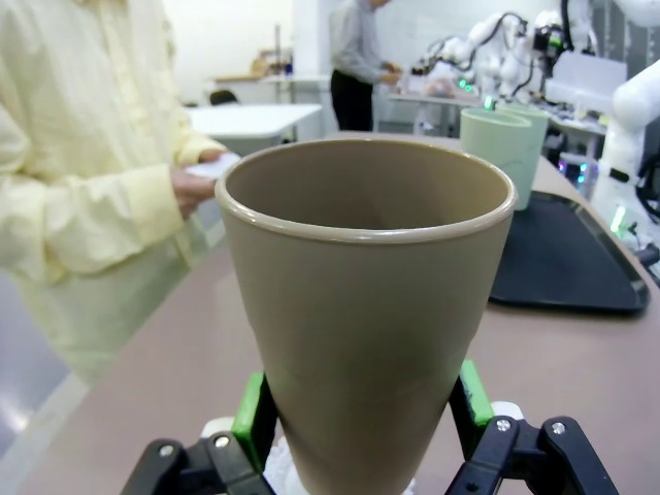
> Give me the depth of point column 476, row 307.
9.1 centimeters.
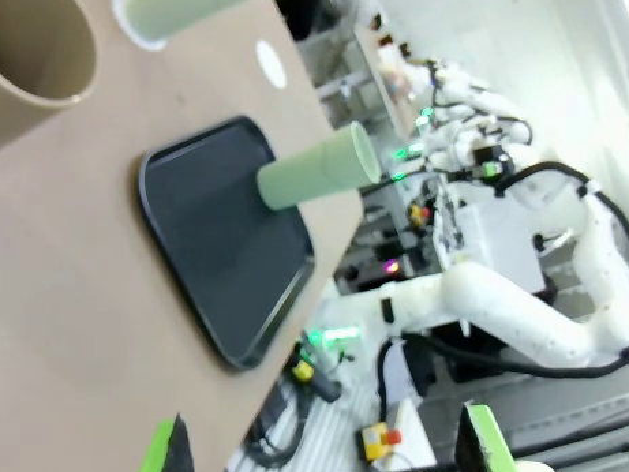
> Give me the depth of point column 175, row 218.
51.1 centimeters.
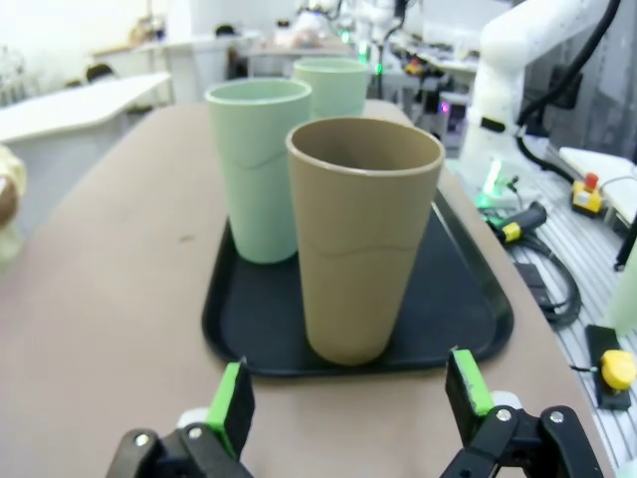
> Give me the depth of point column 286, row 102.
25.5 centimeters.
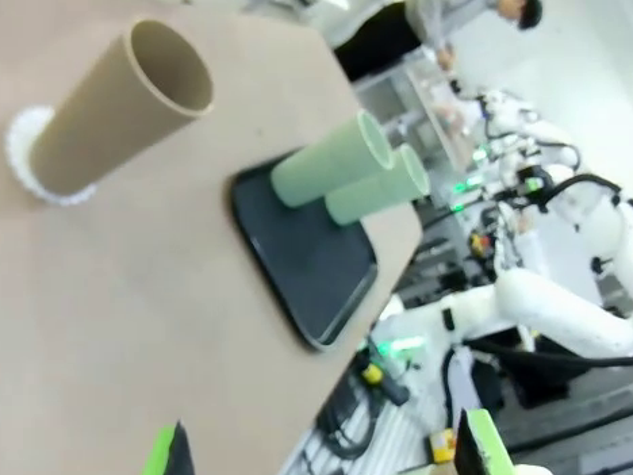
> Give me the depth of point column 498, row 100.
244.6 centimeters.
